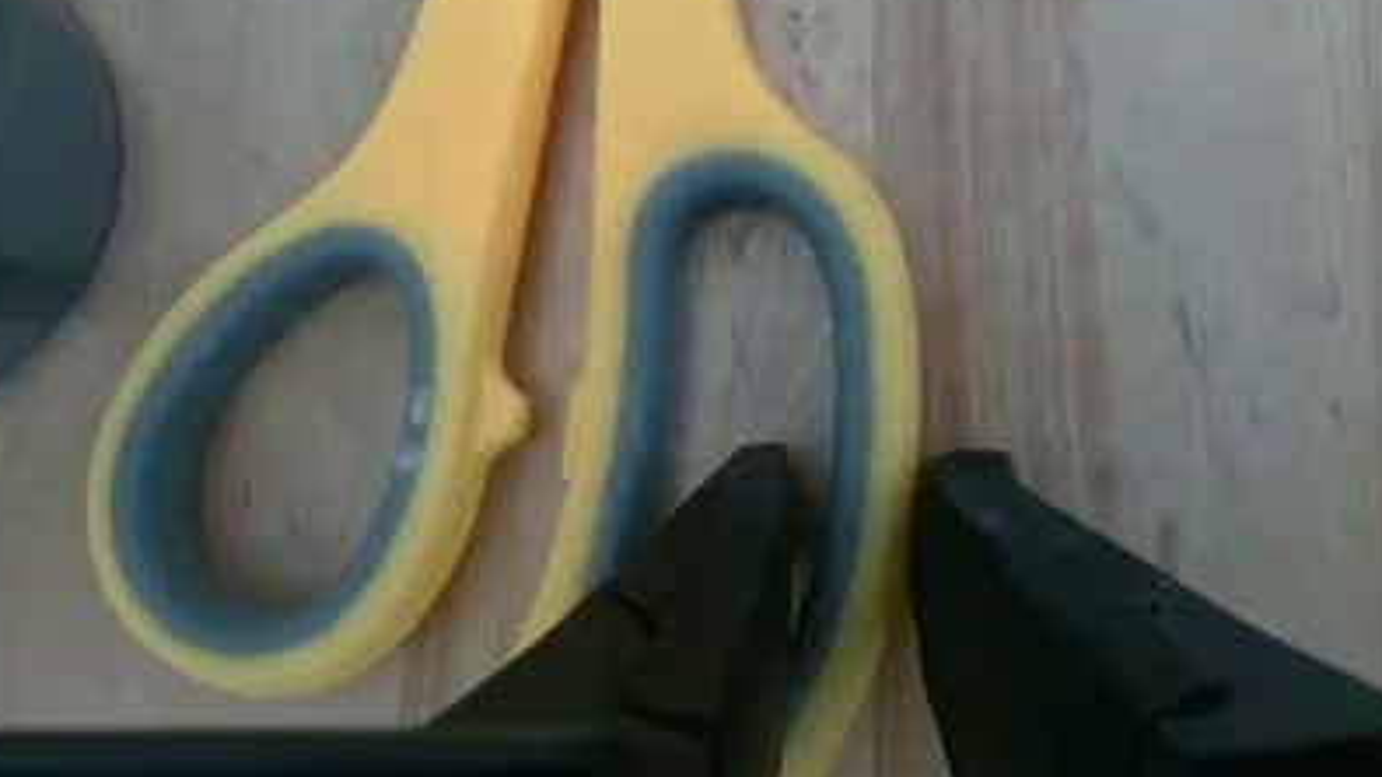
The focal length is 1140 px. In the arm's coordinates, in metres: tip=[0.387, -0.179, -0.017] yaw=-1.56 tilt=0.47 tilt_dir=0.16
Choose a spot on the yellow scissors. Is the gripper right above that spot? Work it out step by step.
Yellow scissors: pixel (407, 222)
Going straight down, the gripper lands at: (845, 484)
Gap right in the image: about -0.040 m
Gap up in the image: about 0.024 m
Image right, in the arm's axes = (cos(yaw), sin(yaw)) = (cos(-1.56), sin(-1.56)) = (0.011, -1.000)
Image up, in the arm's axes = (-sin(yaw), cos(yaw)) = (1.000, 0.011)
Move = gap right * image right + gap up * image up = -0.040 * (0.011, -1.000) + 0.024 * (1.000, 0.011) = (0.024, 0.040) m
Target = tip + move = (0.387, -0.179) + (0.024, 0.040) = (0.411, -0.139) m
Length of the move = sqrt(0.024^2 + 0.040^2) = 0.047 m
Lined up (within 0.02 m)? 0.047 >= 0.02, so no
